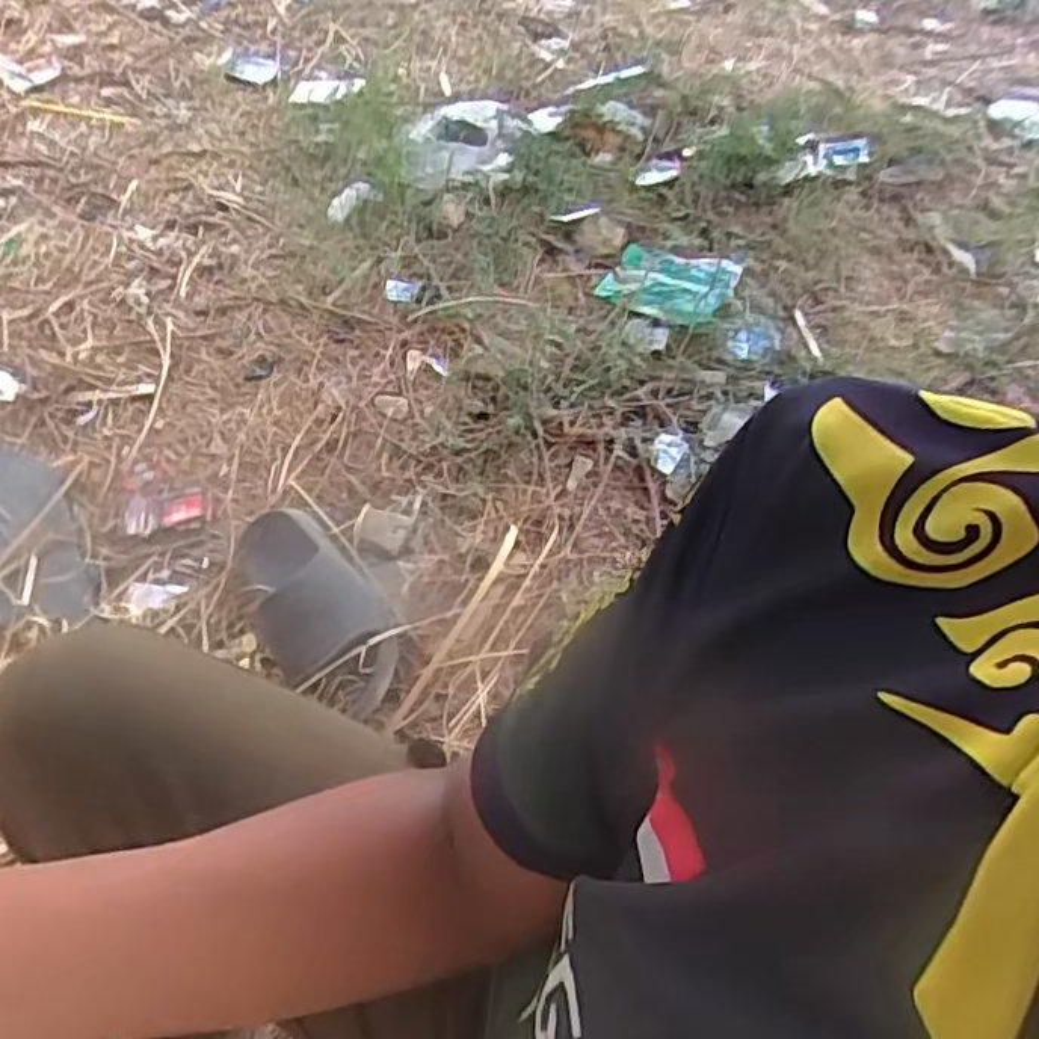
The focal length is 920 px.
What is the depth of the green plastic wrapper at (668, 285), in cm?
124.1
